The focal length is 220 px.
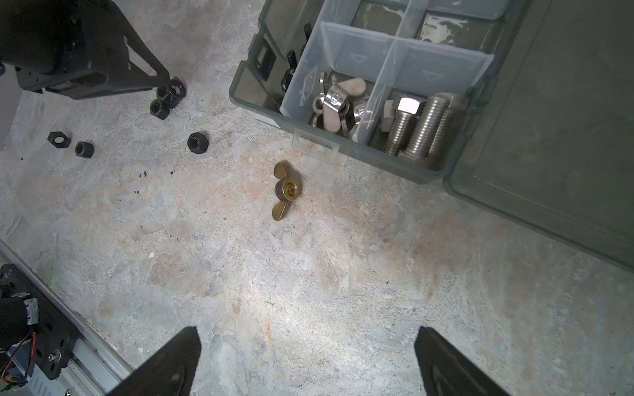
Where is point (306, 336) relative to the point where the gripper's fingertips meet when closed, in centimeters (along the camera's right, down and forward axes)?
(0.1, 6.7, 12.9)

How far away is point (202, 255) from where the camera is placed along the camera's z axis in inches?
10.57

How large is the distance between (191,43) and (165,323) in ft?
1.132

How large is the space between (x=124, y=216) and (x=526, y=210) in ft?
1.480

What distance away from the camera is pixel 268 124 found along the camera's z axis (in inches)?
10.06

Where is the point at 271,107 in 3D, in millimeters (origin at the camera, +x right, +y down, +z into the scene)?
(-41, -111, 254)

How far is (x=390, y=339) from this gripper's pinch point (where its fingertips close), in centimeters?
14.3

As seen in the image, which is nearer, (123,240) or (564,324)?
(564,324)

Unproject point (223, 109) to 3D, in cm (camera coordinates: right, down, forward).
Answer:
(-10.4, -11.8, 27.6)

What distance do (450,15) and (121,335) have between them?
0.507m

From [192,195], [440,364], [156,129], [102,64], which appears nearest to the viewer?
[440,364]

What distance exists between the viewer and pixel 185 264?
0.275 m

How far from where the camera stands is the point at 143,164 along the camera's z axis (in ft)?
1.016

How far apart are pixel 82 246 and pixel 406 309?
0.450 metres

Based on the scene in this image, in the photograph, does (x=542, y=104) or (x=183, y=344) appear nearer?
(x=183, y=344)

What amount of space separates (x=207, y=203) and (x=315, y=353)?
19.8 centimetres

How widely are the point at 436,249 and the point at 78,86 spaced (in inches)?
13.71

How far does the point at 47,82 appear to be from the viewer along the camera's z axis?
0.637 ft

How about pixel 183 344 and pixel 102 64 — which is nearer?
pixel 183 344

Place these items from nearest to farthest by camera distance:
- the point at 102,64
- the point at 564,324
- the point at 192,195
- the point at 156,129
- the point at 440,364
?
the point at 440,364 → the point at 564,324 → the point at 102,64 → the point at 192,195 → the point at 156,129

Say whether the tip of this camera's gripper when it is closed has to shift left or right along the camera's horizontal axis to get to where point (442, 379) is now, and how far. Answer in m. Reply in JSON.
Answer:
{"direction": "right", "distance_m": 0.046}

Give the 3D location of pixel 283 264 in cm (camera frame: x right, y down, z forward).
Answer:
(-2.5, 5.3, 23.6)

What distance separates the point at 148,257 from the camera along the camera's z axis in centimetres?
29.4

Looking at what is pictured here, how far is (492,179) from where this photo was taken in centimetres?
18.6

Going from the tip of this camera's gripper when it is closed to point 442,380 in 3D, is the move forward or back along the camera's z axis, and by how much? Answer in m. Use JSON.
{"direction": "back", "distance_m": 0.020}

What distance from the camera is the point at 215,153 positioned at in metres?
0.274

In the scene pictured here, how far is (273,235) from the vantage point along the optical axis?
0.795 feet
